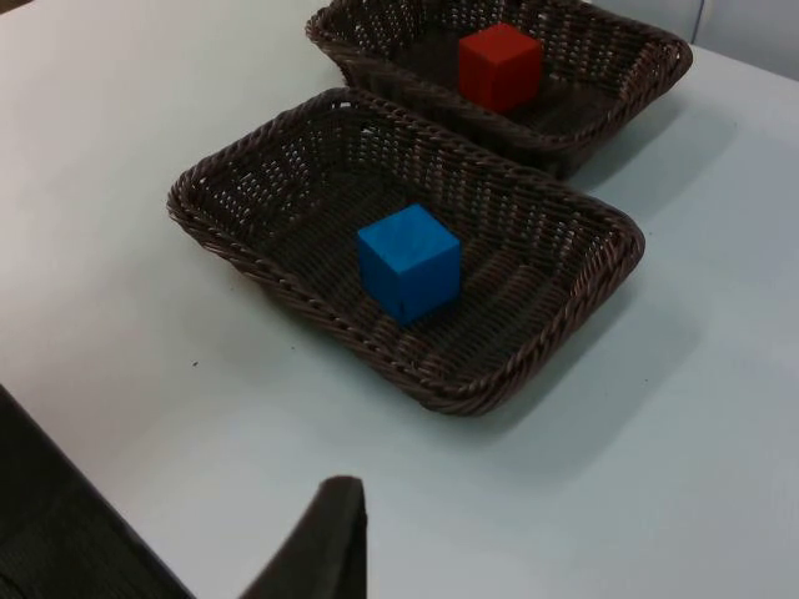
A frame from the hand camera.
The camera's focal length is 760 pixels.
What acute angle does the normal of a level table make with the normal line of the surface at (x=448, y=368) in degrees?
0
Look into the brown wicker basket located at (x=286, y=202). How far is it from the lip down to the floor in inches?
2.0
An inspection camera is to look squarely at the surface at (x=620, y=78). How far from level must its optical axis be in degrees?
19
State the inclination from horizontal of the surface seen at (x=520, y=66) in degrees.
89
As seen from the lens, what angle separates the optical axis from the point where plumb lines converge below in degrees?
43
